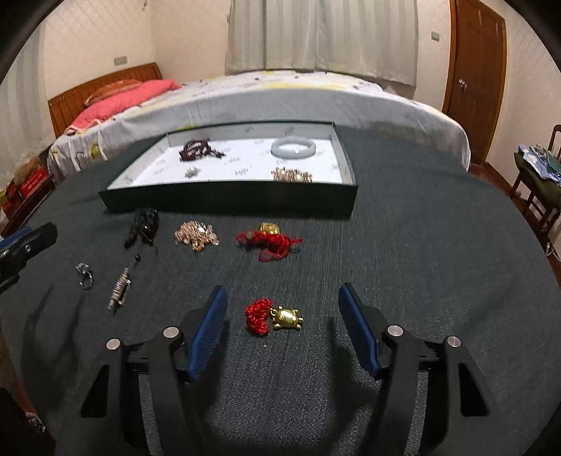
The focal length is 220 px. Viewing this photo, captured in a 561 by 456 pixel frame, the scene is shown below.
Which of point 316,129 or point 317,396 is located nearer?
point 317,396

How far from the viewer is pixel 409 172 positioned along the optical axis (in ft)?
0.903

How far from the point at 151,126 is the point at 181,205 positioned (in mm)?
576

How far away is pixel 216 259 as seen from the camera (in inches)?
6.82

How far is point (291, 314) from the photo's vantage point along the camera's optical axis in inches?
5.19

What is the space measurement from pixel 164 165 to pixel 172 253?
0.214 metres

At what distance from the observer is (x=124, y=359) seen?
0.053m

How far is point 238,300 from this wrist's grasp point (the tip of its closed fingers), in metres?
0.039

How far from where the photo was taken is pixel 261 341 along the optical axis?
125 mm

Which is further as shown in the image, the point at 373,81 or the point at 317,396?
the point at 373,81

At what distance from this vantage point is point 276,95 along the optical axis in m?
0.469

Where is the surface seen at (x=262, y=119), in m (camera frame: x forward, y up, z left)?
(0.503, 0.303, 0.056)

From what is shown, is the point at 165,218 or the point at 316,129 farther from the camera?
the point at 316,129

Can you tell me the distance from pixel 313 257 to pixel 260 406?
0.384 ft

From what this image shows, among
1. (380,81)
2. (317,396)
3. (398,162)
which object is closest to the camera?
(317,396)

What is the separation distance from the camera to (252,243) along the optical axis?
7.20 inches

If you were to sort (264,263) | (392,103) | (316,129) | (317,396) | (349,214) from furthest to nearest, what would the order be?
(392,103), (316,129), (349,214), (264,263), (317,396)

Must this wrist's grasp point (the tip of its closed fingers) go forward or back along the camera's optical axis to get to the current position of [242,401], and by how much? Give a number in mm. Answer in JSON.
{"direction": "back", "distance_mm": 33}

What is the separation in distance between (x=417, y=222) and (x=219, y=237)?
202 mm

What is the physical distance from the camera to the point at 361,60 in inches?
47.76

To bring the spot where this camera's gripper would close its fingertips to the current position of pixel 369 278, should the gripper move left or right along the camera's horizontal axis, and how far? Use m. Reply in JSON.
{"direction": "right", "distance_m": 0.066}

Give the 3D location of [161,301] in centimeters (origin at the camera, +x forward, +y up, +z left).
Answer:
(14.4, -5.2, 9.5)

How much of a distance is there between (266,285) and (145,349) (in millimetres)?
102

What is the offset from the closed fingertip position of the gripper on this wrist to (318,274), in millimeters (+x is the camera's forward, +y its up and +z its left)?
(31, 6, -25)

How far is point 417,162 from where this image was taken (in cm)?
30.8

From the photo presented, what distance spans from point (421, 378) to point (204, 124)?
0.677 m

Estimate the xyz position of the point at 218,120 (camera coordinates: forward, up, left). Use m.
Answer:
(0.521, 0.319, 0.182)
